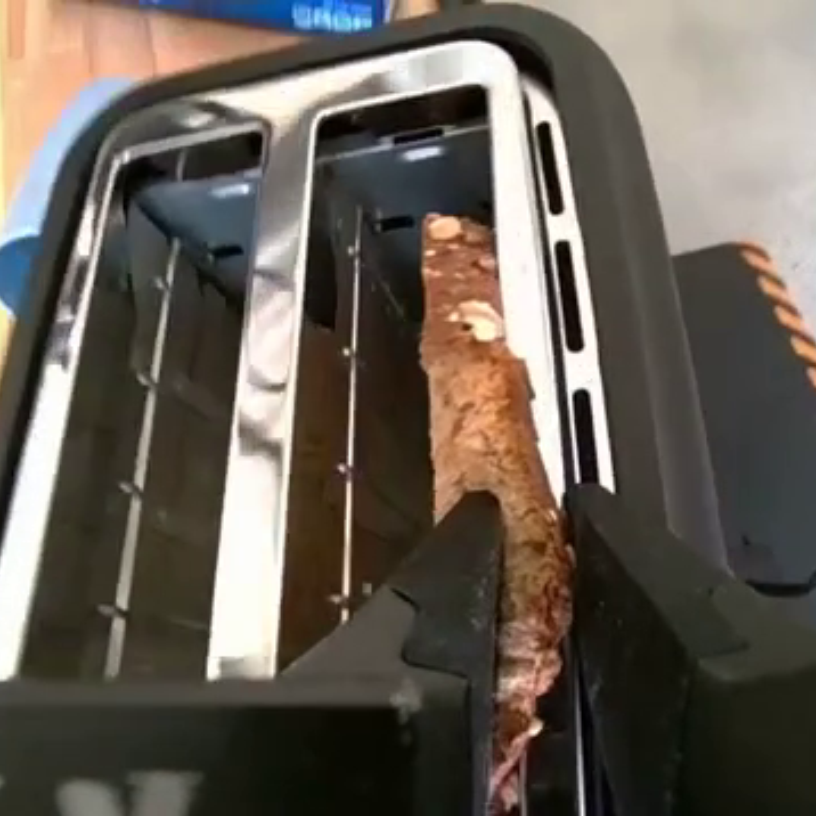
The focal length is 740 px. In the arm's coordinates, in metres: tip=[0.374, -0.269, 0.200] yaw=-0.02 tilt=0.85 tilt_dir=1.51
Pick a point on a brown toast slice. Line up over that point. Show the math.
Brown toast slice: at (482, 411)
Going straight down, the gripper lands at: (513, 533)
Gap right in the picture: about -0.004 m
Gap up in the picture: about 0.018 m
Picture right, in the arm's axes = (cos(yaw), sin(yaw)) = (cos(-0.02), sin(-0.02)) = (1.000, -0.020)
Picture up, in the arm's axes = (-sin(yaw), cos(yaw)) = (0.020, 1.000)
Move = gap right * picture right + gap up * picture up = -0.004 * (1.000, -0.020) + 0.018 * (0.020, 1.000) = (-0.004, 0.018) m
Goal = tip + move = (0.374, -0.269) + (-0.004, 0.018) = (0.370, -0.251) m
Length of the move = sqrt((-0.004)^2 + 0.018^2) = 0.018 m
Lined up before the move (within 0.02 m)? 0.018 < 0.02, so yes
